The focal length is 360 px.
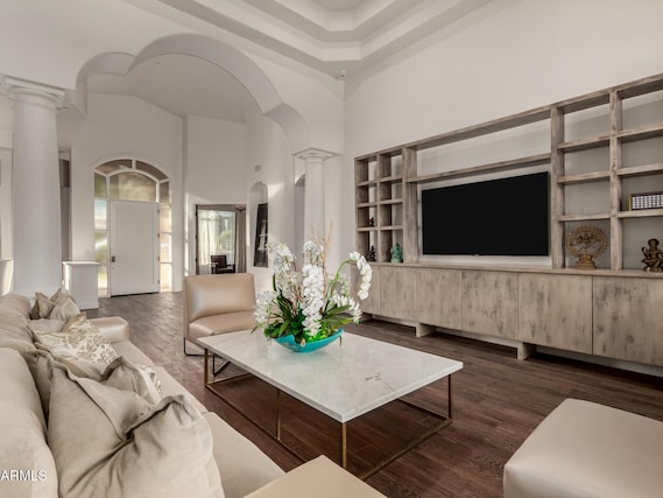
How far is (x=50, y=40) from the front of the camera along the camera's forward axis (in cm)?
331

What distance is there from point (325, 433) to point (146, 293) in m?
7.90

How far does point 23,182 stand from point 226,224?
22.9 ft

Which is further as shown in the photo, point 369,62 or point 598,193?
point 369,62

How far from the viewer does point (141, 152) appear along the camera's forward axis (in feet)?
28.3

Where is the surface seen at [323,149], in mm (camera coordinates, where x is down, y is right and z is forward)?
(-1506, -121, 5529)

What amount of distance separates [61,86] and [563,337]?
16.5 feet

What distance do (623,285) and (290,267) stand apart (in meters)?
2.60

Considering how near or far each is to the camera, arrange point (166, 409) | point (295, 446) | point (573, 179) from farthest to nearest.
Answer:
point (573, 179) → point (295, 446) → point (166, 409)

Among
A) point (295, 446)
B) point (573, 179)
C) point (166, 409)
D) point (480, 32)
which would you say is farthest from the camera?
point (480, 32)

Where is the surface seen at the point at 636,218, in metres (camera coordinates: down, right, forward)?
(-0.26, 2.62, 3.08)

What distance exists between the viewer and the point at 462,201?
420 cm

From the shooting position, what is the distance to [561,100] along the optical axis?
3417 mm

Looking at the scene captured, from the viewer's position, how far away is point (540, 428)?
141 cm

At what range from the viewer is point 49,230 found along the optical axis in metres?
3.47

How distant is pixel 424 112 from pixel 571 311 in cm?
290

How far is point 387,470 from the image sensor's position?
1808mm

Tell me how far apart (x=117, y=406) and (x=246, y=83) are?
5.14m

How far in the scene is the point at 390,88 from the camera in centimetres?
508

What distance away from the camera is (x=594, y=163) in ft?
10.9

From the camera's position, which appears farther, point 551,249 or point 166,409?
point 551,249

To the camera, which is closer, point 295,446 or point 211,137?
point 295,446

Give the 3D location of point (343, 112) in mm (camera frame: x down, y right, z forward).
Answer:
(-2178, 190, 5806)
